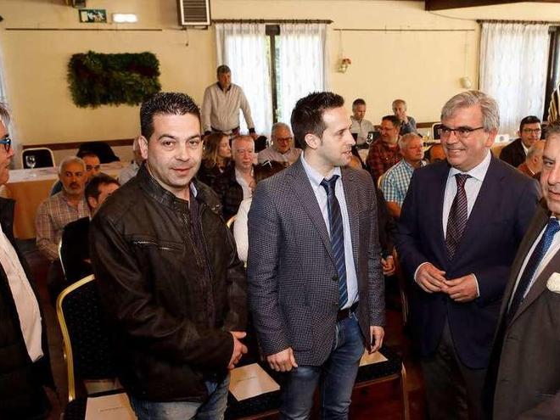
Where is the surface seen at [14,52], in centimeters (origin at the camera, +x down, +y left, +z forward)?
(-244, 409, 800)

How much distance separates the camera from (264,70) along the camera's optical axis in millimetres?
9296

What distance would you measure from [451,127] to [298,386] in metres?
1.19

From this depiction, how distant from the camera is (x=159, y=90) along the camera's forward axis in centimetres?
870

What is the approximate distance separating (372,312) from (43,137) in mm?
7637

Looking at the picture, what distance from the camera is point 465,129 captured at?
206cm

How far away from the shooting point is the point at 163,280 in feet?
5.19

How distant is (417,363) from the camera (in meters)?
3.52

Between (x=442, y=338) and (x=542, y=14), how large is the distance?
437 inches

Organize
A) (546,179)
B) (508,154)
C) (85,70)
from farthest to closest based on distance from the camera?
(85,70)
(508,154)
(546,179)

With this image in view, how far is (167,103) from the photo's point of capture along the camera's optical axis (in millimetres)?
1572

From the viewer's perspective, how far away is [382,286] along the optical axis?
7.32 ft

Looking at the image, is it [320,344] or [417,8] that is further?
[417,8]

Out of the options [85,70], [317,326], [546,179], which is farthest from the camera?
[85,70]

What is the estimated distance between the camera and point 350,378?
216 cm

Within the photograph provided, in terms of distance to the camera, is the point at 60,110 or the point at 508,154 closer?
the point at 508,154

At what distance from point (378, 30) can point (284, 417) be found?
9045 mm

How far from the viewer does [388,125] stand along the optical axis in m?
5.84

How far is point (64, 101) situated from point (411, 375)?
716 centimetres

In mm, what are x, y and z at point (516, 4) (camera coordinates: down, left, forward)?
(-4226, -4864, 10712)

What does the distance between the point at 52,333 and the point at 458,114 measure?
345 centimetres

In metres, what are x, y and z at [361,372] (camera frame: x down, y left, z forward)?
(0.78, -0.39, 2.48)

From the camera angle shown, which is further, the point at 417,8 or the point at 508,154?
the point at 417,8
